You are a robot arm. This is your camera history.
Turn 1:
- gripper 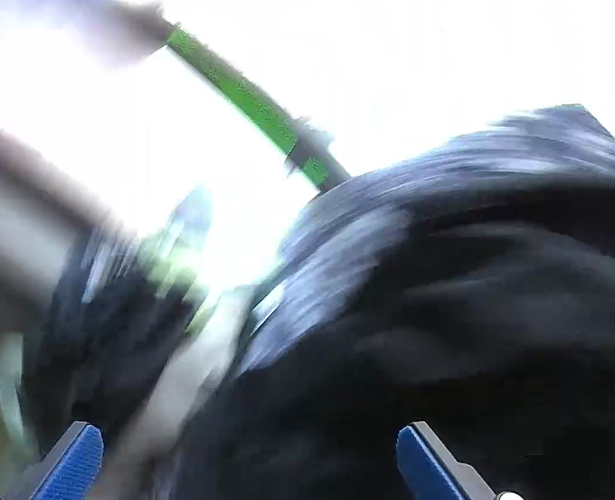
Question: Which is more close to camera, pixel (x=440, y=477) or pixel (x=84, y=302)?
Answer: Pixel (x=440, y=477).

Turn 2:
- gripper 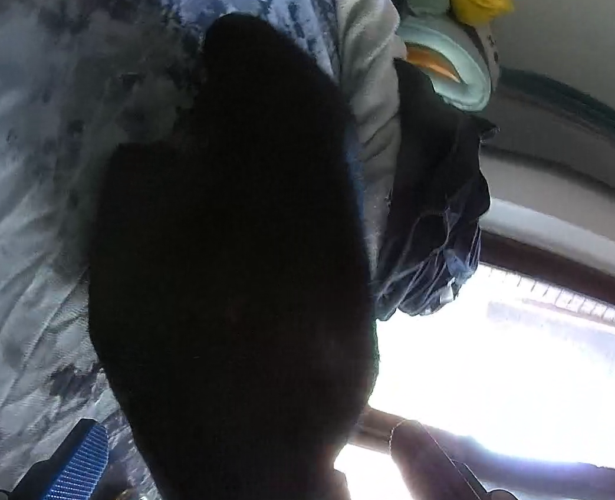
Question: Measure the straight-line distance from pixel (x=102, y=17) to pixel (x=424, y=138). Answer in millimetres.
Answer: 279 mm.

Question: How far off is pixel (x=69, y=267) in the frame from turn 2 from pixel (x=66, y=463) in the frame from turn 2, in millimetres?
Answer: 62 mm.

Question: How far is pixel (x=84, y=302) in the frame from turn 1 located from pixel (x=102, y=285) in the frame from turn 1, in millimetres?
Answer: 28 mm.

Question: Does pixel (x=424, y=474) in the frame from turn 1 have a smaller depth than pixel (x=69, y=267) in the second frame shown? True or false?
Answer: True.

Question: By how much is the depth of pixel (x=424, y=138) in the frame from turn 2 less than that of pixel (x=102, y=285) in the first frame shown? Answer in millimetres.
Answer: 63 mm.

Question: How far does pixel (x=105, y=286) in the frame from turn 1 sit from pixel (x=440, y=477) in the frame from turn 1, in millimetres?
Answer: 391 mm.

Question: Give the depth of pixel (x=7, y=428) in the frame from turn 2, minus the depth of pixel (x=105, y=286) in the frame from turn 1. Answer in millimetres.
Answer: -297 mm.

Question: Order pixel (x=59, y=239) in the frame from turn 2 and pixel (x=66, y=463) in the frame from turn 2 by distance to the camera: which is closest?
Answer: Pixel (x=66, y=463) in the frame from turn 2.

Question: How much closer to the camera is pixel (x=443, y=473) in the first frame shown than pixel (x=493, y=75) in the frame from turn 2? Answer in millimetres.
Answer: 304 mm.

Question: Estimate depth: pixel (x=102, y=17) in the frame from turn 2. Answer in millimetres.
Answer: 91 mm.

